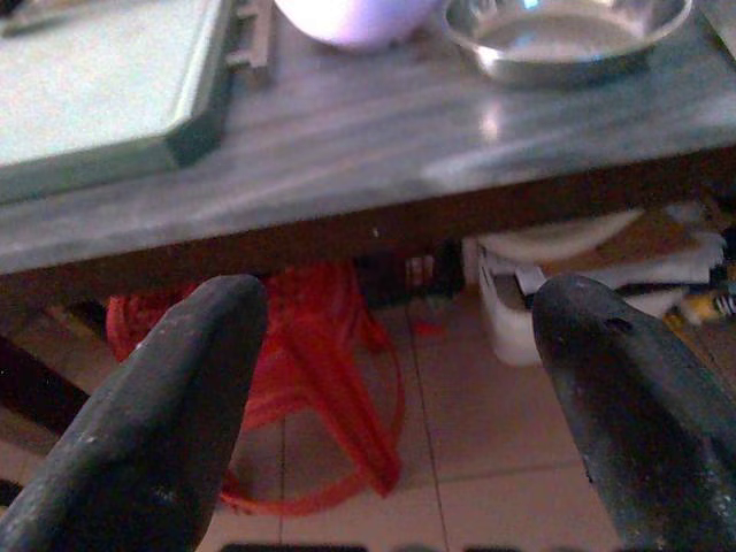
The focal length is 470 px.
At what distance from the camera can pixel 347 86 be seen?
0.30 metres

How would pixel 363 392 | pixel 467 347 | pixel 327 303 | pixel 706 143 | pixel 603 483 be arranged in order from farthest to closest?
pixel 467 347
pixel 363 392
pixel 327 303
pixel 706 143
pixel 603 483

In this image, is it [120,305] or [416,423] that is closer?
[120,305]

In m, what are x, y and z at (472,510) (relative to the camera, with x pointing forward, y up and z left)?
(0.771, -0.395, -0.171)

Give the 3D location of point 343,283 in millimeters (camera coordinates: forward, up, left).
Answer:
(546, -10, 32)

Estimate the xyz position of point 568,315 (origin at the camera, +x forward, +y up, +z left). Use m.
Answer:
(0.091, -0.008, -0.039)

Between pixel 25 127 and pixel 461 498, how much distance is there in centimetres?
77.9

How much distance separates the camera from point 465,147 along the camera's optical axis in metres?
0.24

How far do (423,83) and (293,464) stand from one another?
737mm

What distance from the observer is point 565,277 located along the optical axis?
10.1 centimetres

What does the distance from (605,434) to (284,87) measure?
0.30m

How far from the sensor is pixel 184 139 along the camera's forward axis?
0.26 metres

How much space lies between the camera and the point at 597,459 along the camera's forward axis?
3.07 inches

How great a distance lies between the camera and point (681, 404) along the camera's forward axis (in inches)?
2.47

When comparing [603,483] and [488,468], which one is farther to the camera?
[488,468]

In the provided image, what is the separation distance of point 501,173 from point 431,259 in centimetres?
70.8

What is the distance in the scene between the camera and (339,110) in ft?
0.93

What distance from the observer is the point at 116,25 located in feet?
1.25

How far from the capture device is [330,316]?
513 mm

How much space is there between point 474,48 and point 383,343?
699 mm

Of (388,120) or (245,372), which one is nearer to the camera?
(245,372)

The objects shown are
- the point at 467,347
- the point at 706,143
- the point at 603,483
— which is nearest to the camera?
the point at 603,483
